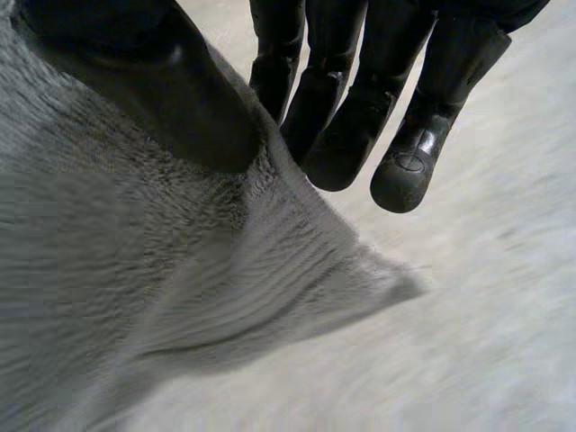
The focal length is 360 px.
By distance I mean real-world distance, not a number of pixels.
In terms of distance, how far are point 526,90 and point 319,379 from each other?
2.147ft

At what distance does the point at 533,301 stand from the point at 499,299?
0.06 metres

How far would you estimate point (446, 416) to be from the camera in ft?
1.80

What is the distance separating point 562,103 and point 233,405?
804 millimetres

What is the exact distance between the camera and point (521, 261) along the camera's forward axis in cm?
60.9

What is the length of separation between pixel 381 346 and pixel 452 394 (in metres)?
0.14

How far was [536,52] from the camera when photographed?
695mm

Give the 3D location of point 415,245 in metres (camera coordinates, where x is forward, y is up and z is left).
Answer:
(0.596, -0.054, -0.220)

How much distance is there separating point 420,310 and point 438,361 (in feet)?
0.27

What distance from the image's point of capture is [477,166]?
0.64 metres

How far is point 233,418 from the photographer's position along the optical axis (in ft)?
1.72

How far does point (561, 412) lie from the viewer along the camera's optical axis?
0.56m

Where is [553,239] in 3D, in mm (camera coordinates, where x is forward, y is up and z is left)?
(623, -48, -477)

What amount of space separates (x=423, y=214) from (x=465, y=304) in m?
0.16

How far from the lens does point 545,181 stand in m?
0.64

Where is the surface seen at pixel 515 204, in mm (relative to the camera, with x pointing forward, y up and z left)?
(629, 15, -412)

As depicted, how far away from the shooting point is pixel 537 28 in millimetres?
705

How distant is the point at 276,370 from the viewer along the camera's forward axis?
21.27 inches
